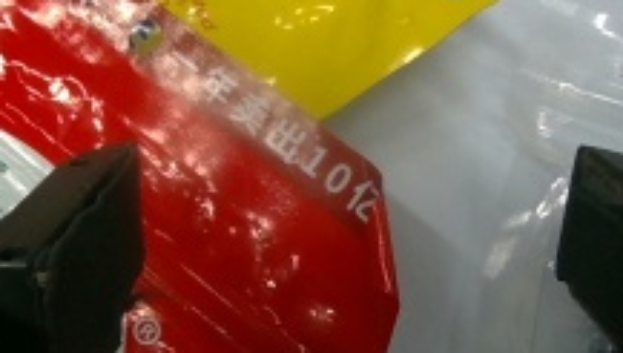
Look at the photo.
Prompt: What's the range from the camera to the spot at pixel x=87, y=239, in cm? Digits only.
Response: 7.2

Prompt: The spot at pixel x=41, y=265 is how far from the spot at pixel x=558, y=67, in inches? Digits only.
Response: 6.4

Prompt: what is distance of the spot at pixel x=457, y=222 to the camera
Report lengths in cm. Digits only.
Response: 16.1

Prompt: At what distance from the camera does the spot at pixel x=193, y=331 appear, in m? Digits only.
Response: 0.120

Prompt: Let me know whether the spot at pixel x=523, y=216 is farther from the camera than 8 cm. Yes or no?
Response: yes

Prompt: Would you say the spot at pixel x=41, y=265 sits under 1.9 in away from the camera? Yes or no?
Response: no

